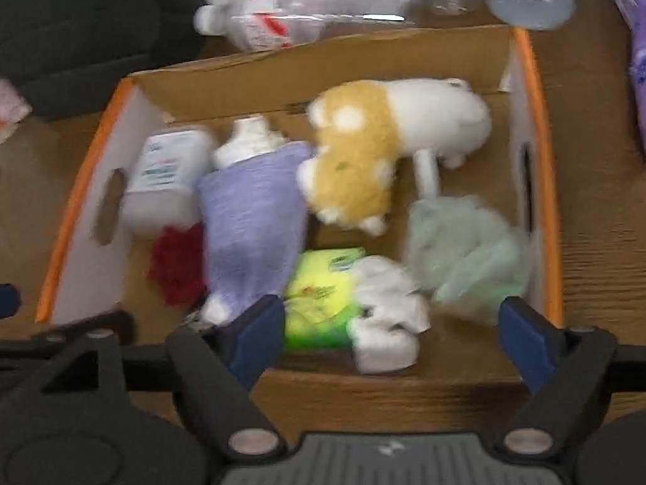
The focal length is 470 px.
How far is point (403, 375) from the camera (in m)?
0.265
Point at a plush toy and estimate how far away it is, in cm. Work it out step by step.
Location: (369, 124)
Endpoints: (308, 202), (447, 80)
Span in pixels = sqrt((447 - 308)**2 + (202 - 80)**2) = 185 px
True span ~ 12.4 cm
Depth = focal length * true span / span in pixels = 470 * 12.4 / 185 = 31.5 cm
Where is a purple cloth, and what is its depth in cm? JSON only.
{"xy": [254, 207], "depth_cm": 28.6}
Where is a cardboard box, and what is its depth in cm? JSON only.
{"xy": [97, 263], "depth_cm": 30.7}
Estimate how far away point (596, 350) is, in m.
0.083
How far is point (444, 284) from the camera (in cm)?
24.2
